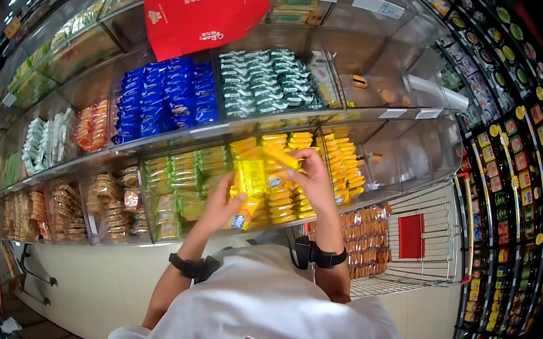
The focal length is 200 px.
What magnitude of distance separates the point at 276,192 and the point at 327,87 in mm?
366

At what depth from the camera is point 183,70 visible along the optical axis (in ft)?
1.575

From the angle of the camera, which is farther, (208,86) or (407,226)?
(407,226)

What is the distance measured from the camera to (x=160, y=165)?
0.582 meters

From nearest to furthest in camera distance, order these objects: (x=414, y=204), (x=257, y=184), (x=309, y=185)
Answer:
(x=309, y=185)
(x=257, y=184)
(x=414, y=204)

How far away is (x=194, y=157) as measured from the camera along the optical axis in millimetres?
600

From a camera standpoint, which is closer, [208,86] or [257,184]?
[257,184]

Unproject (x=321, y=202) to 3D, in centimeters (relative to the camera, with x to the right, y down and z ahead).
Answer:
(8.7, 5.8, 34.6)

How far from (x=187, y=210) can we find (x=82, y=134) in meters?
0.482

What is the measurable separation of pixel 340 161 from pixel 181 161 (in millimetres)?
536

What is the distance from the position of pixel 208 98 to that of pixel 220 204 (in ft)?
1.023

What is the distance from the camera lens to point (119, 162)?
0.555 meters

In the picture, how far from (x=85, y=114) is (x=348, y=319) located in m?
0.908

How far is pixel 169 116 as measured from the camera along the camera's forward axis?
17.86 inches

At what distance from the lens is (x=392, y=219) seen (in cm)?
91.9

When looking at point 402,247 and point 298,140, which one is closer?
point 298,140

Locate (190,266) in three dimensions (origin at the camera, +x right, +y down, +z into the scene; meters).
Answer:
(-0.150, 0.181, 0.326)

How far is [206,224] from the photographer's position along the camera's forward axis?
0.352 meters

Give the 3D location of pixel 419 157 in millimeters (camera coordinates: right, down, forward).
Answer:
(715, -60, 783)

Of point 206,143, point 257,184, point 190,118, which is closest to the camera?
point 257,184

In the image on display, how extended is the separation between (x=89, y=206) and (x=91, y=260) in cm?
80.3

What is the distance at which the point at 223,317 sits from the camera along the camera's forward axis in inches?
7.44

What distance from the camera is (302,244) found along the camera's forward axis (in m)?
0.373
